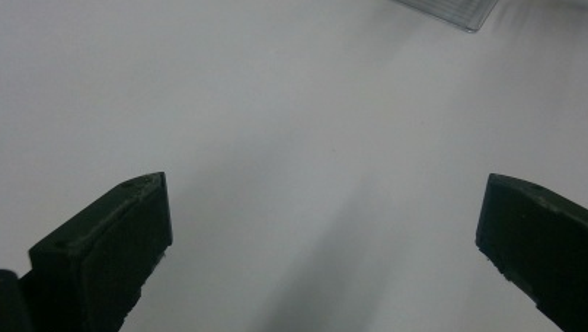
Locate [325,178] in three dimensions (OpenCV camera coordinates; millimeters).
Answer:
(20, 8, 201)

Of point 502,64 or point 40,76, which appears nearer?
point 40,76

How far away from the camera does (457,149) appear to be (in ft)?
0.73

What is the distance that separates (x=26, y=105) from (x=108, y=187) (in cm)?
9.3

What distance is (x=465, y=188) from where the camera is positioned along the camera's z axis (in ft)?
0.68

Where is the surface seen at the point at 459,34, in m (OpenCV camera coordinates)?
(0.158, -0.126, 0.298)

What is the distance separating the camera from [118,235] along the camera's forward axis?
0.07 m

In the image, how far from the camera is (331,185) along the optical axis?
19.8cm

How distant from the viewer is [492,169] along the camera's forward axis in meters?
0.22

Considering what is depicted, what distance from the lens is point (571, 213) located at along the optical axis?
0.07 meters

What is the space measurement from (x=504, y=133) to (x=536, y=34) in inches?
6.06

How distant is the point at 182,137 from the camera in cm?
20.9

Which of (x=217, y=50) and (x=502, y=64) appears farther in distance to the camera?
(x=502, y=64)

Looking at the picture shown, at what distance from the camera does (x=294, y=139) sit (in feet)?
0.71

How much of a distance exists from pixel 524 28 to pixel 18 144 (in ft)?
1.44

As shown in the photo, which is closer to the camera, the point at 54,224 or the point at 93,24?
the point at 54,224

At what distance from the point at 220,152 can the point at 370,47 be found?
16.5 centimetres
